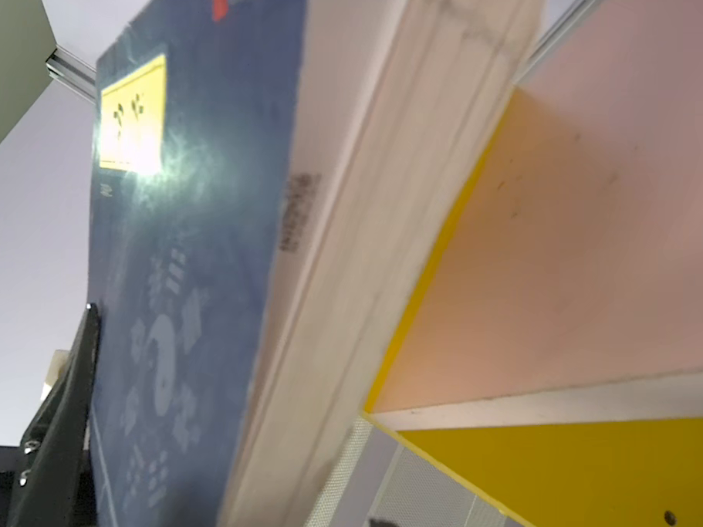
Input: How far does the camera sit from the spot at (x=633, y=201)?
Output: 151 millimeters
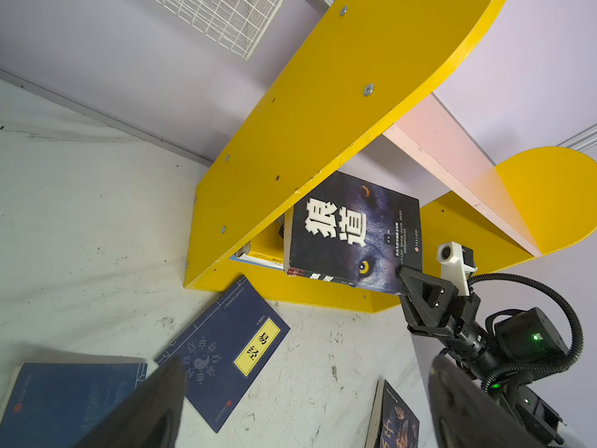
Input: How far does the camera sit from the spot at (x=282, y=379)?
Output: 520 millimeters
